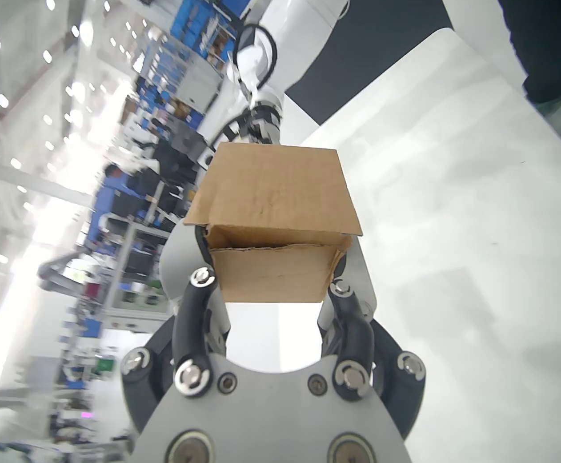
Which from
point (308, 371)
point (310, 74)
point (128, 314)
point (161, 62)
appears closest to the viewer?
point (308, 371)

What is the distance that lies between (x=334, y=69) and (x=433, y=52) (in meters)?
0.71

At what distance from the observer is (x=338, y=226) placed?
0.325 feet

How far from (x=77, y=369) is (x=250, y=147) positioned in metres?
7.27

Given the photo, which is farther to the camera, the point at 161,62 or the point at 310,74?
the point at 161,62

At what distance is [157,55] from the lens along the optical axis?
4.89 metres

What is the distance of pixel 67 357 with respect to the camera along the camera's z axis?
14.205 ft

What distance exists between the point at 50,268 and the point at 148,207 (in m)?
1.34

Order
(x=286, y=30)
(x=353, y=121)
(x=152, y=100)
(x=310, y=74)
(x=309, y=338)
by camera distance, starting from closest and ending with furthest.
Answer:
(x=286, y=30) < (x=309, y=338) < (x=353, y=121) < (x=310, y=74) < (x=152, y=100)

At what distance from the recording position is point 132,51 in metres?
5.32

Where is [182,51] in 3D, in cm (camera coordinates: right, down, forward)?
(-243.5, -445.6, 499.6)

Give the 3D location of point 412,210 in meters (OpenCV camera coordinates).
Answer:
(0.246, -0.040, 0.398)

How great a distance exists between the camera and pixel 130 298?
8.433 ft

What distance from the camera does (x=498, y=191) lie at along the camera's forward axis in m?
0.31

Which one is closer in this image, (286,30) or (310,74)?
(286,30)

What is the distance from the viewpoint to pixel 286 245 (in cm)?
10.4

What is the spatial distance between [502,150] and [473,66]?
0.652ft

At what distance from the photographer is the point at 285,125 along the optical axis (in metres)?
2.32

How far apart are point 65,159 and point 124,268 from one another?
5268 mm

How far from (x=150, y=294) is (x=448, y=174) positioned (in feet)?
10.76

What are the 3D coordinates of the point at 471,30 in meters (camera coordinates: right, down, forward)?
(1.044, -1.096, 1.047)

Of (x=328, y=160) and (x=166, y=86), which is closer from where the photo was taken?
(x=328, y=160)

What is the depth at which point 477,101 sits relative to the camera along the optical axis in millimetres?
360
